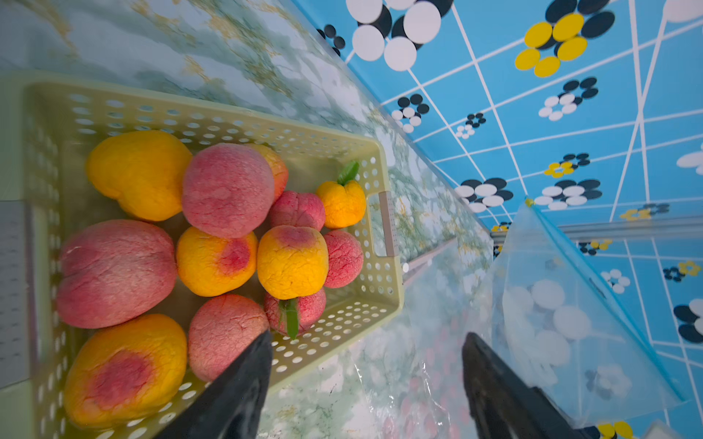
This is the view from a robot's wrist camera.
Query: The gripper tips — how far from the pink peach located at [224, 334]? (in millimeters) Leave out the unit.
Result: 167
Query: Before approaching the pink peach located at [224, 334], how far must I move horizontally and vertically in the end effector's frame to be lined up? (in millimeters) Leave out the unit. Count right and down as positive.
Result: [-116, 94]
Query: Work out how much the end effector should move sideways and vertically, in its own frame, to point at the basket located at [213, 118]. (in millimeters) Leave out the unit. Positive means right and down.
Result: [-123, -58]
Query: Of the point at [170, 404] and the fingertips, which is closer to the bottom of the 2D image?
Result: the point at [170, 404]
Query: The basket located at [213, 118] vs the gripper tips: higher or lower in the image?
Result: higher
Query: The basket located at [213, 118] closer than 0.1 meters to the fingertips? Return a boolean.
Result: false
